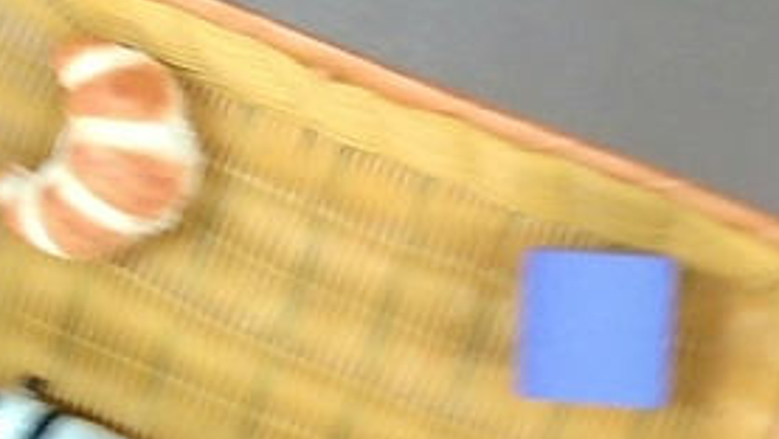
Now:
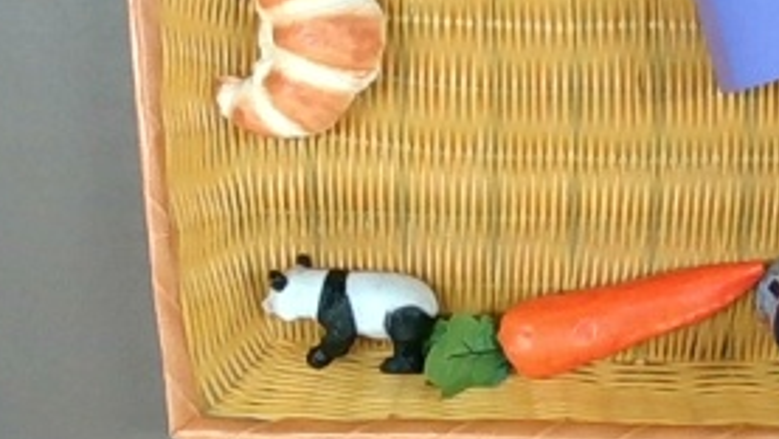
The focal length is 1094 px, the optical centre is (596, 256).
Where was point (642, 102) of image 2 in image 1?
[453, 352]
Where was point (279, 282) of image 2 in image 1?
out of view
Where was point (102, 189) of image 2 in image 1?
out of view
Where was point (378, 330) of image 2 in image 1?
out of view
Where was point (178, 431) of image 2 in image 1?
out of view
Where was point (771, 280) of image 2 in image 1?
out of view
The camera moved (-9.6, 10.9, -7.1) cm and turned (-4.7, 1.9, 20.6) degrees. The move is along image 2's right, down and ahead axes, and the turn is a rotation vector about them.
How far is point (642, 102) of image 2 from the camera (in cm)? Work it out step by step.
Same point in image 1: (453, 352)
Lens distortion: small
Without the rotation = (453, 352) rotated by (4.7, -1.9, -20.6) degrees = (445, 315)
Parallax in y = 315 − 102 = 213 px
Pixels from centre = 315 − 256 = 59 px
Depth = (focal length × move down − pixels from centre × move ahead) / parallax = (1094 × 10.9 − 59 × (-7.1)) / 213 = (11924.6 − (-418.9)) / 213 = 12343.5 / 213 = 58.0 cm
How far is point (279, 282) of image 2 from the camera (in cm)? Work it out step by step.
Same point in image 1: out of view, so can't triangulate
Estimated depth ≈ 56.4 cm
